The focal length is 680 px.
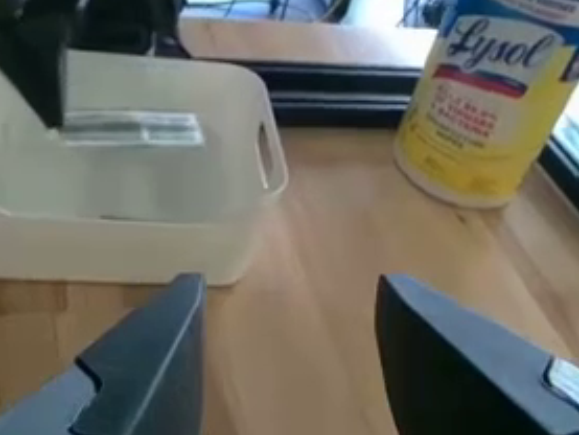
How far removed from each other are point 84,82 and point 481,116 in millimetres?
281

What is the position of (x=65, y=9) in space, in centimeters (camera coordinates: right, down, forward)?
(-10.9, -10.1, 31.6)

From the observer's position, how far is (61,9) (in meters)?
0.315

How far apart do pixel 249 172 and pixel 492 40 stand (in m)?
0.185

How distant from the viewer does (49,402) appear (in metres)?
0.065

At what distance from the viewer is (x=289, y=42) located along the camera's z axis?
2.204ft

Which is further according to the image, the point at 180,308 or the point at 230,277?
the point at 230,277

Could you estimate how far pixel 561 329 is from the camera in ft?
1.541

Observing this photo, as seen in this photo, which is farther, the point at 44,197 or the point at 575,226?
the point at 575,226

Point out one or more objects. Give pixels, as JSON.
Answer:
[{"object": "bin", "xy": [111, 214]}]

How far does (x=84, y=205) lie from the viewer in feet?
1.461

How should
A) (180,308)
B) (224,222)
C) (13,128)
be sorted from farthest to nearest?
(13,128) > (224,222) > (180,308)

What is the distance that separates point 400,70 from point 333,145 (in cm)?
13.9

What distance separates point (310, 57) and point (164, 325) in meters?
0.602

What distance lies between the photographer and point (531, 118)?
1.595ft

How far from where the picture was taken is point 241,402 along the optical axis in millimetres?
371

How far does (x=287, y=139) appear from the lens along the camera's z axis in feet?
1.843

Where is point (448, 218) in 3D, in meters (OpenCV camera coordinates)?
(0.121, 0.000, 0.530)
